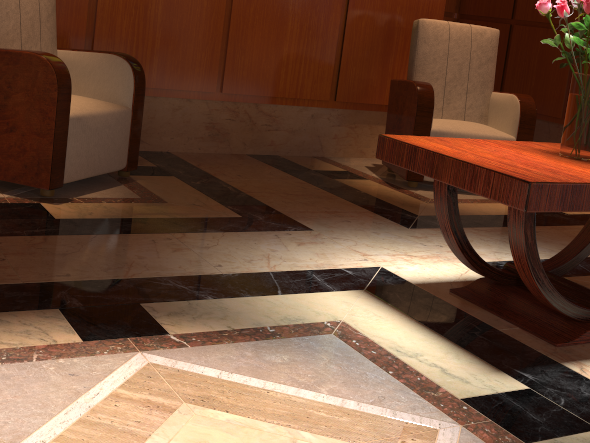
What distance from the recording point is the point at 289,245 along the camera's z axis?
3497 mm

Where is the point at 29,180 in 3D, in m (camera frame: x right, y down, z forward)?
(-1.10, -0.17, 3.72)

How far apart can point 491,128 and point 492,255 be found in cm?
160

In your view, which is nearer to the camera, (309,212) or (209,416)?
(209,416)

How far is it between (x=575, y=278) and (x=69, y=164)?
7.05ft

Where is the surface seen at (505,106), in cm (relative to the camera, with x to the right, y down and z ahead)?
(125, -68, 518)

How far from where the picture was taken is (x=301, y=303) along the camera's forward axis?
284 centimetres

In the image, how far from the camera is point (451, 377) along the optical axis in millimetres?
2396

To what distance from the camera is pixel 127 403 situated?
6.66 ft

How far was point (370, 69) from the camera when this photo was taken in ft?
18.7

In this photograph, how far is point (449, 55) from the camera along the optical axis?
530 centimetres

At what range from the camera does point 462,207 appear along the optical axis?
15.3ft

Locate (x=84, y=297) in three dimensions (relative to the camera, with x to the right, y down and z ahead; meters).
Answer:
(-0.61, 0.22, 2.65)

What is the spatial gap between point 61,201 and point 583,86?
2.14 metres

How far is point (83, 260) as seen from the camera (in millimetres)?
2993

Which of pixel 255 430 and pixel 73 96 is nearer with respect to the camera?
pixel 255 430

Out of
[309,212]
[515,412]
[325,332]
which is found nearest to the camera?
[515,412]

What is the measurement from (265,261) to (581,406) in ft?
4.26

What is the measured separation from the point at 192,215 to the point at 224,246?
456 millimetres

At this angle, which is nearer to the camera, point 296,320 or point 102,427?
point 102,427

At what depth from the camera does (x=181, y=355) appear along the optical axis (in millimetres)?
2323

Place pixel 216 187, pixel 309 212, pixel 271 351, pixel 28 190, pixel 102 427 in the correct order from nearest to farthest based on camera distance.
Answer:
pixel 102 427
pixel 271 351
pixel 28 190
pixel 309 212
pixel 216 187

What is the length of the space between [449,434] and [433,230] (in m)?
2.06
